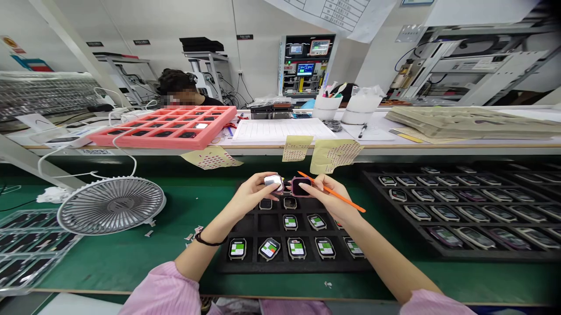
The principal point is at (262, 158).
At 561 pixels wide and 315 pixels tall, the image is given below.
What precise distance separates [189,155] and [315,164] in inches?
15.16

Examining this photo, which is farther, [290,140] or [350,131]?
[350,131]

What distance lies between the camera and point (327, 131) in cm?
43.1

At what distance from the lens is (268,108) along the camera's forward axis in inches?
20.67

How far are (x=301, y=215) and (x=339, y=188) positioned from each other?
20.8 centimetres

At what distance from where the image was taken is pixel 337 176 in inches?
22.35

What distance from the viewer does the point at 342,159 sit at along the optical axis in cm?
42.0

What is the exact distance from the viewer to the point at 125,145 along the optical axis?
1.189 ft

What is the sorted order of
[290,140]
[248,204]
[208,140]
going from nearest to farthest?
1. [248,204]
2. [290,140]
3. [208,140]

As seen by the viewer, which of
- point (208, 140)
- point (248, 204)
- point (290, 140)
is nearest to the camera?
point (248, 204)

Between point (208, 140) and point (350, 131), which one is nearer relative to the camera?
point (208, 140)

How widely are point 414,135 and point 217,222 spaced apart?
597mm

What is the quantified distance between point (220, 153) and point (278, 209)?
0.282 meters

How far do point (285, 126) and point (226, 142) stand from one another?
216mm

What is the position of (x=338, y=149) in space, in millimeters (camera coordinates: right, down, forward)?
(206, -32, 380)

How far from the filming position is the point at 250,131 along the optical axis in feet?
1.433

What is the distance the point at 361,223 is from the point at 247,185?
0.693 ft

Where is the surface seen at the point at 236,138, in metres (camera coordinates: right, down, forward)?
(-0.074, -0.077, 0.402)

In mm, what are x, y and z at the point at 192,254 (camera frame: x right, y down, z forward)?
(-119, 216, 237)

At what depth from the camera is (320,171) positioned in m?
0.457

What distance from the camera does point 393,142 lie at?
38.1 cm

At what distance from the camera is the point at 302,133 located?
42.4cm

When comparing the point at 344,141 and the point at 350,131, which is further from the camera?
the point at 350,131
